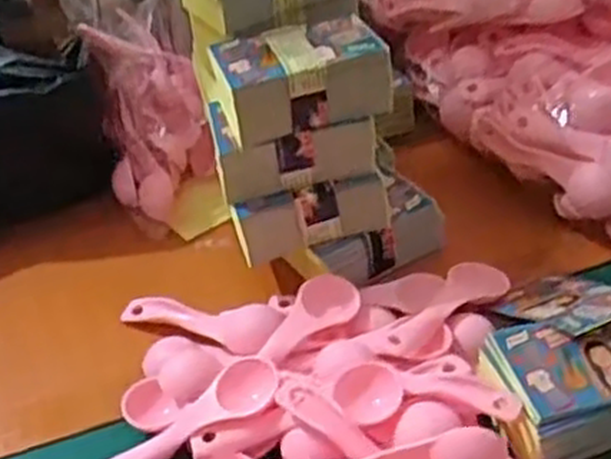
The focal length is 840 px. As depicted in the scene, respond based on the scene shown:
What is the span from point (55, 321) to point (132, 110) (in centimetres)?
16.7

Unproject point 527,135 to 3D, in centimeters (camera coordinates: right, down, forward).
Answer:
(14.8, -6.3, 57.6)

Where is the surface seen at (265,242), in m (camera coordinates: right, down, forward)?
(-0.027, 0.009, 0.574)

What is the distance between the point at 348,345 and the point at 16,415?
200 mm

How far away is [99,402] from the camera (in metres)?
0.486

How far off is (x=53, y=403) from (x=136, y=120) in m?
0.222

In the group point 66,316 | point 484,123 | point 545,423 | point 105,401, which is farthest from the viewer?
point 484,123

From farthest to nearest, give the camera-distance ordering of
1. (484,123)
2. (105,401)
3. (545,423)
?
(484,123) → (105,401) → (545,423)

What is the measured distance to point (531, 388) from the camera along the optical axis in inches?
17.06

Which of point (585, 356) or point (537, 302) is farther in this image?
point (537, 302)

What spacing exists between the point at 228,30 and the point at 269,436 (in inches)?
9.44

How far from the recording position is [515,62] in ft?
2.008

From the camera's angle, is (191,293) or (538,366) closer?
(538,366)

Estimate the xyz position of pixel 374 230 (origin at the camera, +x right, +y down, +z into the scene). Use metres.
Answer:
(0.043, 0.001, 0.531)

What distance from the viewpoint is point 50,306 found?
551 millimetres

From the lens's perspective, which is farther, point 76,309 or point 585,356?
point 76,309

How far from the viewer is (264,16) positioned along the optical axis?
51.2 cm

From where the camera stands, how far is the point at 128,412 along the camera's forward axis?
45.9 cm

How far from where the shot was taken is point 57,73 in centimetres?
55.5

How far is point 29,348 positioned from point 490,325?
28.7 centimetres

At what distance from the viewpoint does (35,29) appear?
0.709 metres

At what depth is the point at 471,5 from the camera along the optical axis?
633 millimetres

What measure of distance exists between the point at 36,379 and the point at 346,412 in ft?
0.657
